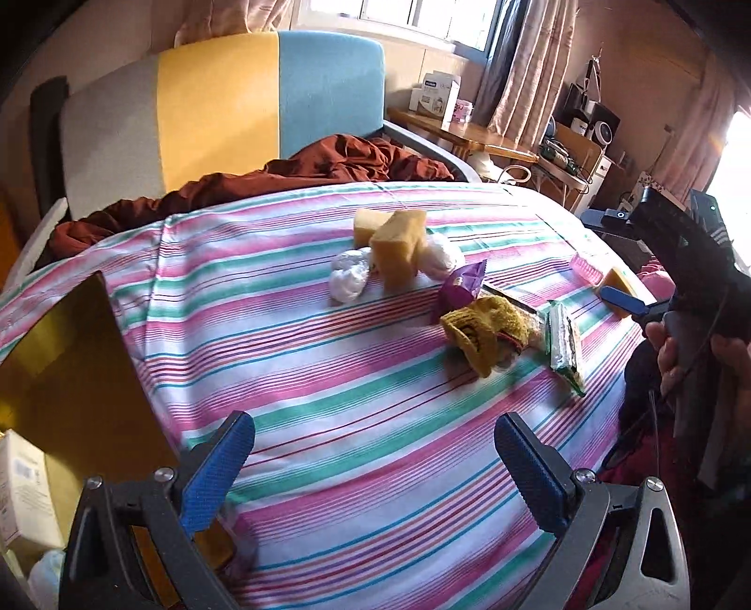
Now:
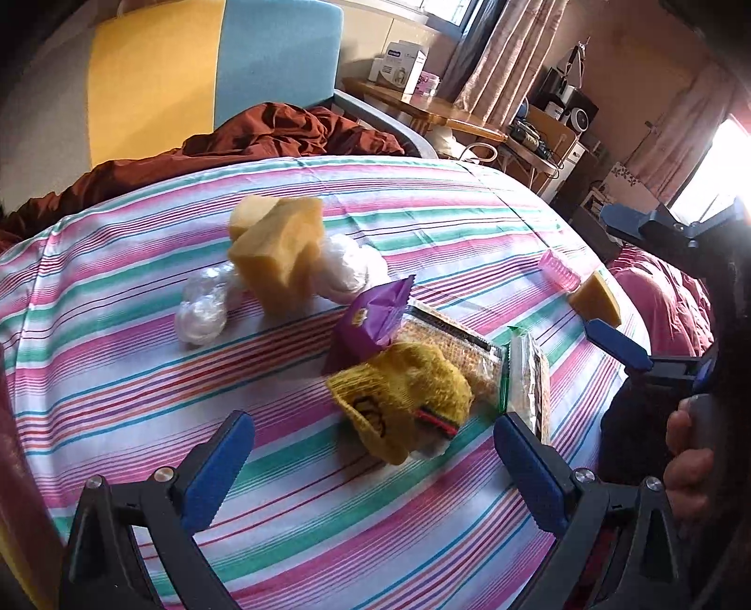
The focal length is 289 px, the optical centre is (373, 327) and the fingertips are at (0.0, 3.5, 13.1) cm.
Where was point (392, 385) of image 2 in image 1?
[482, 318]
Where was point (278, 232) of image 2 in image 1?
[404, 228]
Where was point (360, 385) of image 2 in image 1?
[463, 317]
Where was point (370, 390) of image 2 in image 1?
[469, 320]
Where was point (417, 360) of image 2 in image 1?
[494, 304]
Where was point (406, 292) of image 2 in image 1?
[483, 270]
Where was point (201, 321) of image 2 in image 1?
[356, 280]
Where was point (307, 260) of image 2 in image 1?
[418, 250]
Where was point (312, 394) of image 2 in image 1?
[424, 336]
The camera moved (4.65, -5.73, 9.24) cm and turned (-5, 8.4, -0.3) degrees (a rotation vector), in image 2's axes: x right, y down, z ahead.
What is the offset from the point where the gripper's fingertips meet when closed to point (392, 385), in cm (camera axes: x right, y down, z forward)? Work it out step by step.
In image 1: (482, 318)
Lens distortion: small
Corrected for the turn = (482, 318) rotated by (5, -8.4, 0.3) degrees = (436, 294)
Disparity in y = 294 − 385 = -91 px
Pixels from centre = 294 − 327 = -33 px
Depth = (focal length × move down − pixels from centre × move ahead) ÷ disparity = (289 × (-5.73) − (-33) × 9.24) ÷ (-91) = (-1655.97 − (-304.92)) ÷ (-91) = -1351.05 ÷ (-91) = 14.8 cm
Right of the camera = (x − centre x) × depth ÷ focal length = (392 − 373) × 14.8 ÷ 289 = 1.0 cm
Down from the camera = (y − centre y) × depth ÷ focal length = (385 − 327) × 14.8 ÷ 289 = 3.0 cm
From the fingertips = (right, down, depth) − fingertips = (1.0, 3.0, 14.8) − (0.0, 3.5, 13.1) = (1.0, -0.5, 1.7) cm
Would closing now pinch that exact spot? no
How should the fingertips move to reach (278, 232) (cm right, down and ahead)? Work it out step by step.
In image 1: (404, 228)
Lens distortion: too large to triangulate
Depth ≈ 15.1 cm
Right of the camera ≈ -5.4 cm
Down from the camera ≈ -5.4 cm
From the fingertips = (right, down, depth) − fingertips = (-5.4, -5.4, 15.1) − (0.0, 3.5, 13.1) = (-5.4, -8.9, 2.0) cm
Would closing now pinch that exact spot? no
